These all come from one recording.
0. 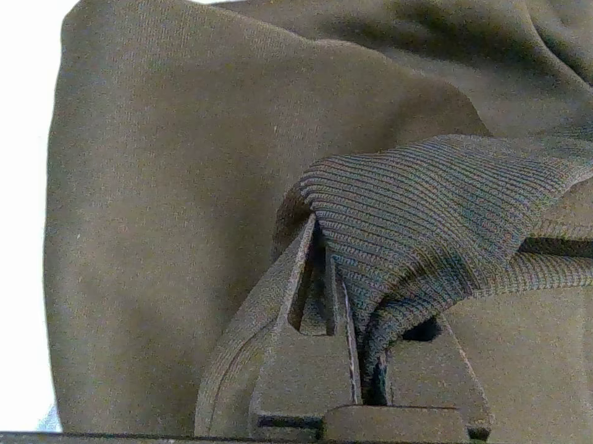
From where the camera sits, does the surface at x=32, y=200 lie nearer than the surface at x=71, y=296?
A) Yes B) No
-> B) No
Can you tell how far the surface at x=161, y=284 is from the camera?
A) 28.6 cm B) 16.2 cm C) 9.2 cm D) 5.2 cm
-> B) 16.2 cm
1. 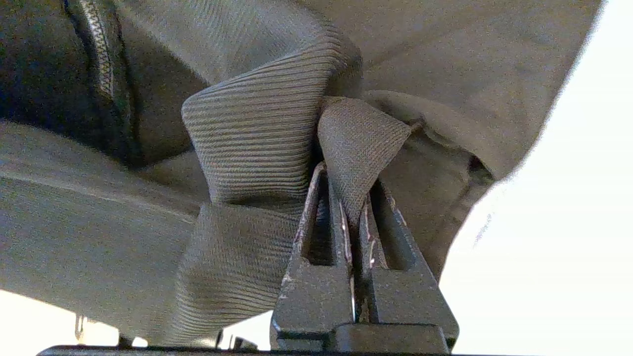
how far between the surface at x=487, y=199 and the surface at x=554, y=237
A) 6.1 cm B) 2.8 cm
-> A) 6.1 cm
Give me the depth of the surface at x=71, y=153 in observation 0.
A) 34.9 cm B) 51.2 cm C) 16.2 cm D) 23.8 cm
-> C) 16.2 cm
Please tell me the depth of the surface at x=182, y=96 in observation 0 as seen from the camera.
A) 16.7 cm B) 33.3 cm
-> A) 16.7 cm
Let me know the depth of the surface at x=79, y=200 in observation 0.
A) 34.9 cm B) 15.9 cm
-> B) 15.9 cm
